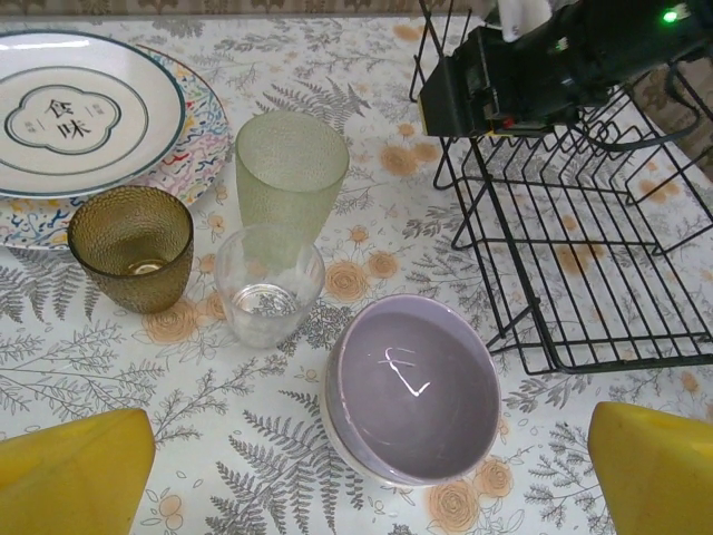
What is the direct line distance between the white ringed plate at column 72, row 112 and the point at column 392, row 70?
[A] 74.7 cm
[B] 37.8 cm
B

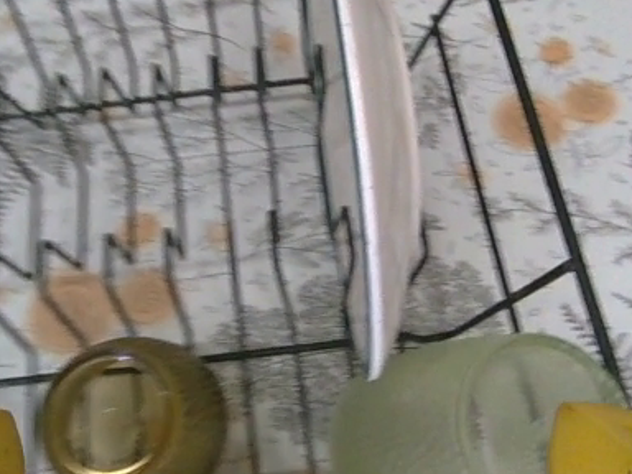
What is the direct line distance between the point at column 481, row 417 and the white plate at column 369, row 127?
[A] 14.2 cm
[B] 6.1 cm
[C] 9.3 cm
C

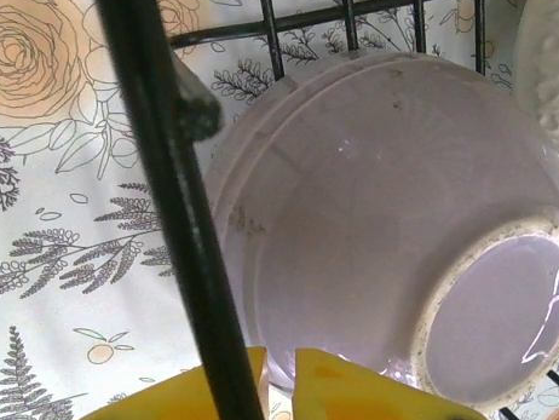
What is the direct line distance between the lilac bowl at column 390, row 258 and the point at column 351, row 375?
[A] 5.2 cm
[B] 9.3 cm
[C] 2.9 cm
C

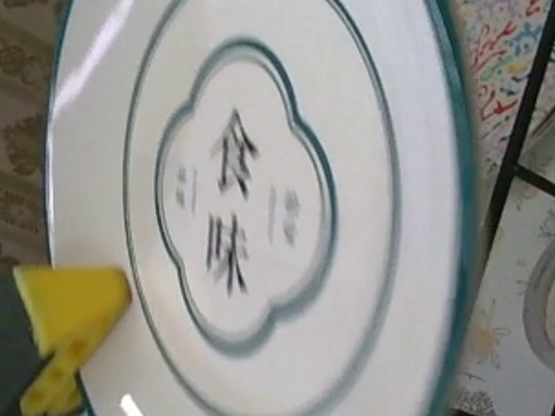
What is the direct line distance between the point at column 367, row 167 and the point at column 264, row 156?
[A] 8.3 cm
[B] 2.4 cm
[C] 4.5 cm
[D] 1.3 cm
C

